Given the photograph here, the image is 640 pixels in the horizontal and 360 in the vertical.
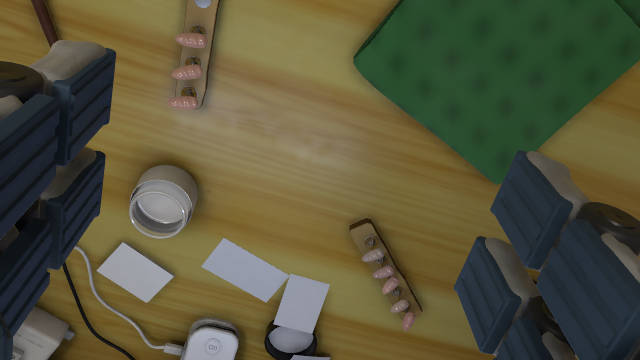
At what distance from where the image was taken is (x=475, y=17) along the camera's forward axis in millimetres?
392

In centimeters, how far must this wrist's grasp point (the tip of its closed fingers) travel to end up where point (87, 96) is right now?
5.7

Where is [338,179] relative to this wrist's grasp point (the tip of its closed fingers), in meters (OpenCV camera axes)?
(0.019, -0.004, 0.313)

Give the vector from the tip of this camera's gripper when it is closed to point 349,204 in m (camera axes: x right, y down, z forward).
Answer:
(0.028, 0.016, 0.324)

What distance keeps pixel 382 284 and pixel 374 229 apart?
0.189 ft

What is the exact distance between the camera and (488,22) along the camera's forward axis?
1.291 ft

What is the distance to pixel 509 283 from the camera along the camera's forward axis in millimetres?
146

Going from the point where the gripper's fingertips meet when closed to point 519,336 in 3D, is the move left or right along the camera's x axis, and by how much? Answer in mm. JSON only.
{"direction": "right", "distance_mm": 50}

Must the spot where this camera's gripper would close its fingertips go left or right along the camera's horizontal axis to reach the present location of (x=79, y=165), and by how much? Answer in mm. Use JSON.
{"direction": "left", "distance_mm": 54}

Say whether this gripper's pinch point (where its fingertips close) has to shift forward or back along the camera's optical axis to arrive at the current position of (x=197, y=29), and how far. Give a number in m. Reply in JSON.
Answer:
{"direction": "forward", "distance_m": 0.242}

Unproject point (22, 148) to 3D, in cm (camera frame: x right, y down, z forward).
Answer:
(-5.0, -0.5, 9.6)

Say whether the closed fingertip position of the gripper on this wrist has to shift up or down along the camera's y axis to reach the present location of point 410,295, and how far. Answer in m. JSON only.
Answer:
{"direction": "down", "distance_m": 0.098}

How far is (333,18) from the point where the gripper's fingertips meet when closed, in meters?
0.279

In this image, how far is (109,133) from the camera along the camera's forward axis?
440 millimetres

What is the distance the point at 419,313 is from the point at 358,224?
110mm

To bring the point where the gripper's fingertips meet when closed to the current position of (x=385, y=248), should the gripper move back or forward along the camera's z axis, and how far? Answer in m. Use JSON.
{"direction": "forward", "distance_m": 0.336}

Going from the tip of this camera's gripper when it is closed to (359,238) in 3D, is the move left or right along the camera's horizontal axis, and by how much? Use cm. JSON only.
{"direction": "right", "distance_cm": 3.7}

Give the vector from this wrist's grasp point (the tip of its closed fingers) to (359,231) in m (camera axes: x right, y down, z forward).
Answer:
(0.037, 0.039, 0.328)

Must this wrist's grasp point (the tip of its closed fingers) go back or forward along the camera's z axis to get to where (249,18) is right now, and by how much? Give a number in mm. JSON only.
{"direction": "forward", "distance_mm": 252}

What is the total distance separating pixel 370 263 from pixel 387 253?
0.017 metres
